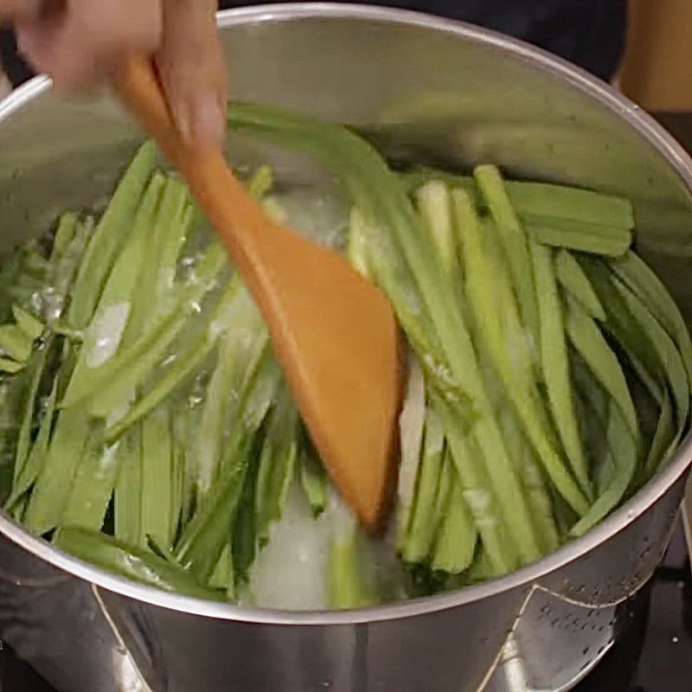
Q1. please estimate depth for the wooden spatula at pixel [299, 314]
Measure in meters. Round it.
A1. Roughly 0.74 m from the viewpoint.

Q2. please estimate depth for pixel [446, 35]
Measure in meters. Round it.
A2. Roughly 0.79 m from the viewpoint.

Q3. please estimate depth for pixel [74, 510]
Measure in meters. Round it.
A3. Roughly 0.76 m from the viewpoint.

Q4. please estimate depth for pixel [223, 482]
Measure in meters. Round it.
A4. Roughly 0.75 m from the viewpoint.

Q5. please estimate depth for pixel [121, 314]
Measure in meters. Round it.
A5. Roughly 0.82 m from the viewpoint.

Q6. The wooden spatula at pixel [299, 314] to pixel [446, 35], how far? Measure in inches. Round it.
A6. Looks like 5 in.

